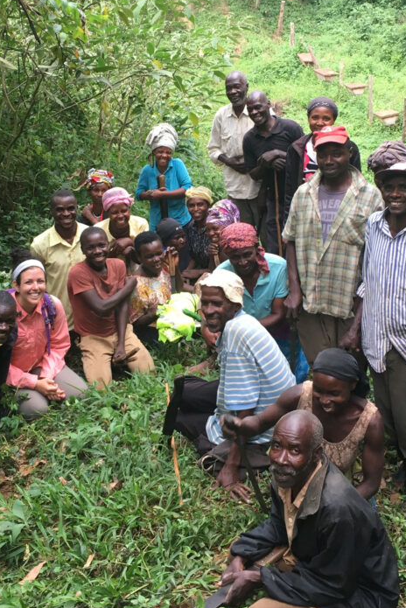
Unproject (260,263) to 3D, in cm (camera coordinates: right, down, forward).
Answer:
(36, -26, 472)

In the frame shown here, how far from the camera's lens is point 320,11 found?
922 inches

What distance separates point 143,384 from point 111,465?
3.30 feet

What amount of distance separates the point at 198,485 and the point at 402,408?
124 centimetres

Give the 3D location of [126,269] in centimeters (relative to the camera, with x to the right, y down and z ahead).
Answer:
(-64, -29, 615)

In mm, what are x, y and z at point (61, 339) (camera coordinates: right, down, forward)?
(-1056, 266, 5561)

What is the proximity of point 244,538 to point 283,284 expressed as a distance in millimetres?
1755

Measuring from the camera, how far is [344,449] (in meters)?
3.68

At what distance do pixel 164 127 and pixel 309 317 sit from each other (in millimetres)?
2979

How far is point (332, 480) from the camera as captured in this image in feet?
10.8

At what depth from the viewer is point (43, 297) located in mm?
5299

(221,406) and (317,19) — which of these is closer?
(221,406)

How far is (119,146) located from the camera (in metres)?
9.12

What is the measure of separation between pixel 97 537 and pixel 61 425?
1.22 m

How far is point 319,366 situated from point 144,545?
138cm

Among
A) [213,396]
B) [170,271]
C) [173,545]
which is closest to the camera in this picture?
[173,545]

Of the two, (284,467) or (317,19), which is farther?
(317,19)

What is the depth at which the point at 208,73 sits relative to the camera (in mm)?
9029

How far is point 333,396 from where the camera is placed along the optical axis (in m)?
3.53

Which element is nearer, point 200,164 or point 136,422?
point 136,422

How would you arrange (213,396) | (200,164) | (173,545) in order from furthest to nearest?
1. (200,164)
2. (213,396)
3. (173,545)

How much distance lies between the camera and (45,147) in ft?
26.3

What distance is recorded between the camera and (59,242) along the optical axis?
594 centimetres
